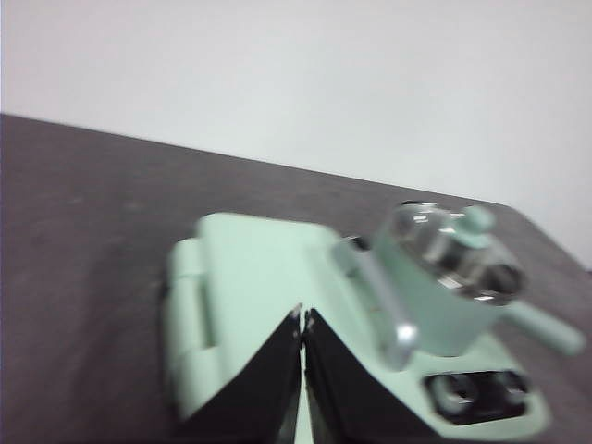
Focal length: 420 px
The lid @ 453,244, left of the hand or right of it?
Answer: Right.
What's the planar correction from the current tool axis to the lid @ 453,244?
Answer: Right 15.5 cm, down 10.3 cm.
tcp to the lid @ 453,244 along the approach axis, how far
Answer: 29.5 cm.
